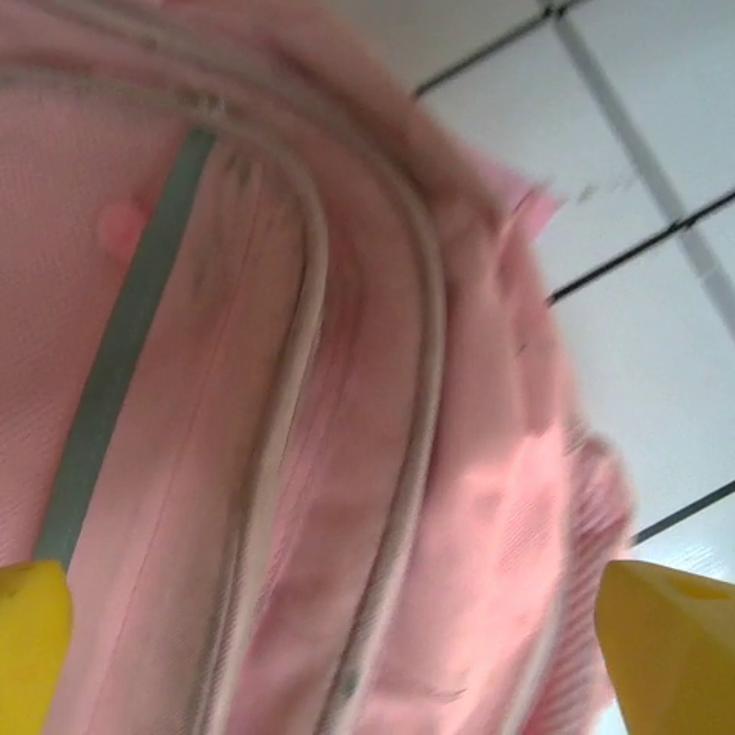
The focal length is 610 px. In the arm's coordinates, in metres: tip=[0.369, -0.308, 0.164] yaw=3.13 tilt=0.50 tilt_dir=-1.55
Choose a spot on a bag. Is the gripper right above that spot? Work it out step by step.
Bag: pixel (193, 322)
Where the gripper would land: (333, 519)
Gap right in the picture ≈ -0.034 m
Gap up in the picture ≈ 0.048 m
Picture right, in the arm's axes = (cos(yaw), sin(yaw)) = (cos(3.13), sin(3.13)) = (-1.000, 0.012)
Picture up, in the arm's axes = (-sin(yaw), cos(yaw)) = (-0.012, -1.000)
Move = gap right · picture right + gap up · picture up = -0.034 · (-1.000, 0.012) + 0.048 · (-0.012, -1.000) = (0.033, -0.048) m
Goal = tip + move = (0.369, -0.308) + (0.033, -0.048) = (0.402, -0.356) m
Distance to move = √(0.033² + (-0.048)²) = 0.058 m
Lined up (within 0.02 m)? 0.058 ≥ 0.02, so no
